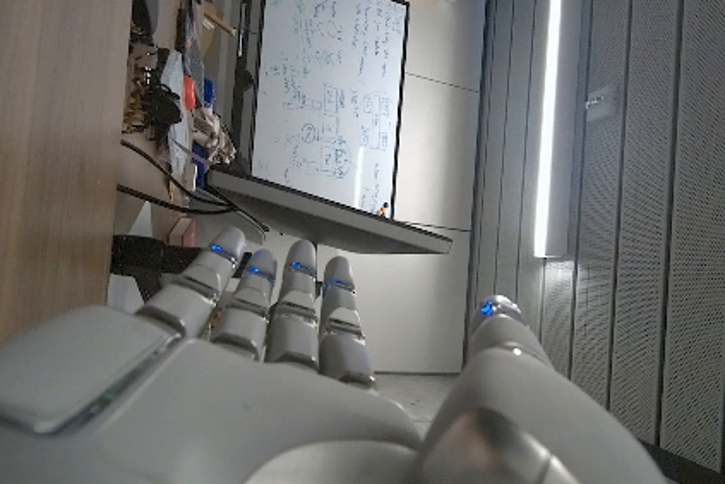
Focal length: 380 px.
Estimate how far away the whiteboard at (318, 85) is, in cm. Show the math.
Physical size ≈ 76.1 cm
Edge pixels: (257, 81), (400, 92)
Size in pixels = √((400 - 257)² + (92 - 81)²) = 143 px
Distance = focal length × physical size / size in pixels = 380 × 76.1 / 143 = 202.2 cm
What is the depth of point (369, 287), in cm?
230.8
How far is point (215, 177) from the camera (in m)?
0.504
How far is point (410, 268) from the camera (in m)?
2.377
